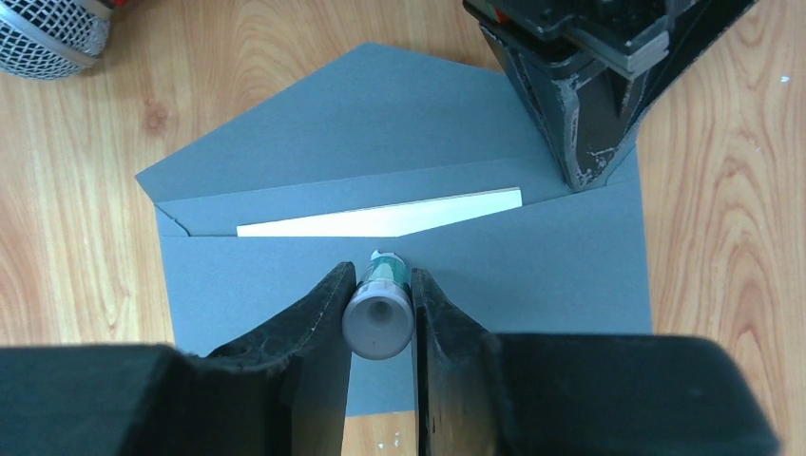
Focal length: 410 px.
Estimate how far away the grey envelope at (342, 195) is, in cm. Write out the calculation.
Actual span ≈ 22.0 cm
Opposite edges: (155, 204), (637, 183)
Span in the image = √((637 - 155)² + (204 - 183)²) = 482 px
Distance from the camera = focal length × actual span / span in the image = 410 × 22.0 / 482 = 18.7 cm
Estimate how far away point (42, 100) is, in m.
0.188
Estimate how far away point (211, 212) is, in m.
0.188
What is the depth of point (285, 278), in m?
0.188
